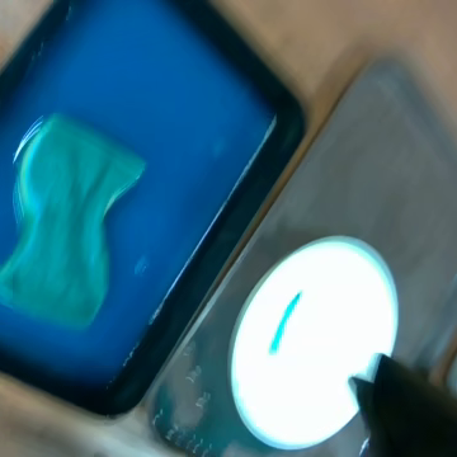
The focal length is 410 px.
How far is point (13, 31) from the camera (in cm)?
25.3
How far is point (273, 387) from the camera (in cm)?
37.3
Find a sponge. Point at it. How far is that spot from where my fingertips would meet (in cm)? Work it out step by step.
Where the fingertips would meet: at (171, 375), depth ≈ 9.5 cm
Sponge: at (61, 217), depth ≈ 25.3 cm
Ahead = object depth − fingertip depth = 25.3 − 9.5 = 15.8 cm
Right of the fingertips ≈ -6.9 cm
Down from the fingertips ≈ -4.1 cm
Distance = √(ahead² + right² + down²) = √(15.8² + (-6.9)² + (-4.1)²) = 17.7 cm
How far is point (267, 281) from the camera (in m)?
0.36
